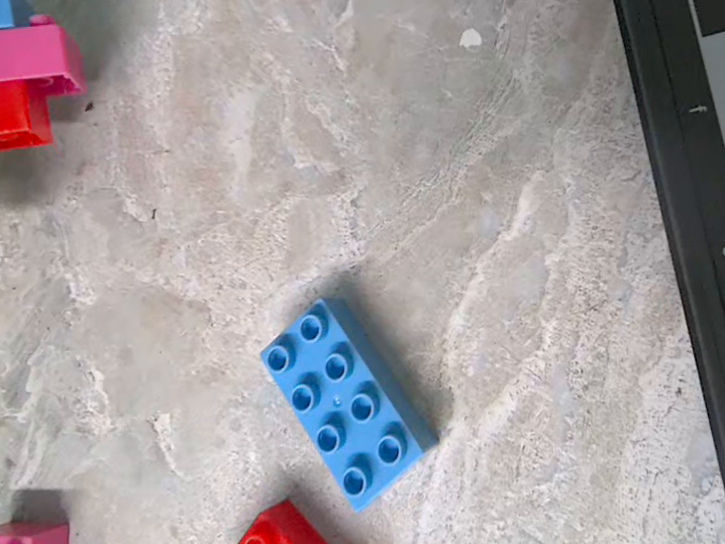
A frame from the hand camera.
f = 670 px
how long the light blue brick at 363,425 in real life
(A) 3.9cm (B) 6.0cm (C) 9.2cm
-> (B) 6.0cm
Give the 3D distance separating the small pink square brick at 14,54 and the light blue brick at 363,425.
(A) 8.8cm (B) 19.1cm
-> (B) 19.1cm
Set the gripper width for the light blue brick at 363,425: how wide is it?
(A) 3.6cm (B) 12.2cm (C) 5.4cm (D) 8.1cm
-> (A) 3.6cm
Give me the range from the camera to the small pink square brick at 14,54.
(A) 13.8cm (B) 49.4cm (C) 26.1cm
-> (C) 26.1cm
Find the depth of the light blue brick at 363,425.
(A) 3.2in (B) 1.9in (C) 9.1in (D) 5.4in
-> (C) 9.1in
